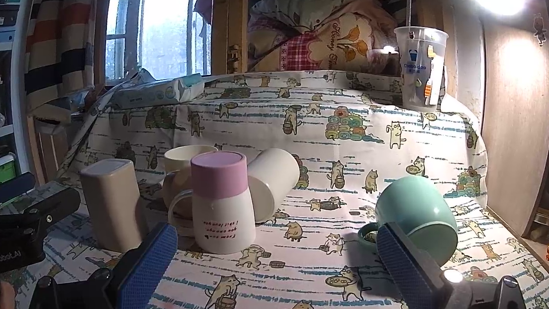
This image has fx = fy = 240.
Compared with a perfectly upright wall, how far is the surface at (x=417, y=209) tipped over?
65°
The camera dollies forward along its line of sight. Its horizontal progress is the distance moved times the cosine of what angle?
16°
